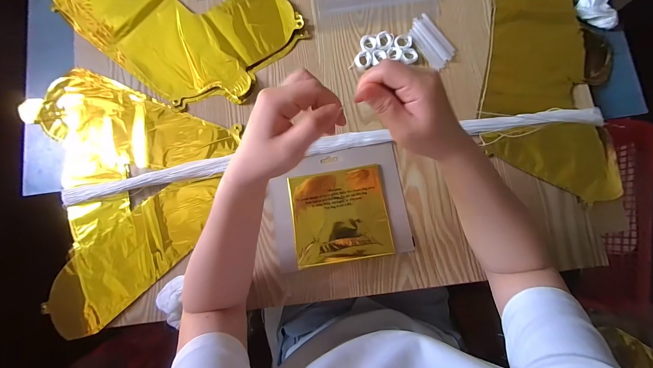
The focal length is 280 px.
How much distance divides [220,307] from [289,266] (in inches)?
4.35

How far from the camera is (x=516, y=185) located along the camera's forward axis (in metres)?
0.411

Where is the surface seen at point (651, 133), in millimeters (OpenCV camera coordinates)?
(831, -129, 704)

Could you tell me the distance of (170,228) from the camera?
406 millimetres

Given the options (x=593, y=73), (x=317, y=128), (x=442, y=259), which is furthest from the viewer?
(x=593, y=73)

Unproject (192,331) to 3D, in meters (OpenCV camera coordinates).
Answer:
(-0.148, 0.163, 0.304)

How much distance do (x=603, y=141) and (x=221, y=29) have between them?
627 millimetres

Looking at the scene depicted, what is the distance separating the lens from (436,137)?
0.231 meters

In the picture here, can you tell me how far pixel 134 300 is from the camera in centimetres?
40.3

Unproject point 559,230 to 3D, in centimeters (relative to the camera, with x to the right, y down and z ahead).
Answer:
(34.0, 6.8, 40.2)

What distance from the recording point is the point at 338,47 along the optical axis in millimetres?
448

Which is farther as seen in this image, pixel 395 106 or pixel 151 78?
pixel 151 78

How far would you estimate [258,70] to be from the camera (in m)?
0.443

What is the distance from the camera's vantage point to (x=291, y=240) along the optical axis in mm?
403

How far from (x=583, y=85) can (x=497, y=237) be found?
31.4 centimetres

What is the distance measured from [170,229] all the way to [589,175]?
623 millimetres

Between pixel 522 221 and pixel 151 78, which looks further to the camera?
pixel 151 78

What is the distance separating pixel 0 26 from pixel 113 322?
0.881 meters

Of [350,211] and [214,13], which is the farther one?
[214,13]

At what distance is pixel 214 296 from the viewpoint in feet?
1.001

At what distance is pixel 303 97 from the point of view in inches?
8.17

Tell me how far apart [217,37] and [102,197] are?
12.52 inches

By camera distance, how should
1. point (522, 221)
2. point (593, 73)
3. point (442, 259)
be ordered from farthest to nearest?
point (593, 73), point (442, 259), point (522, 221)
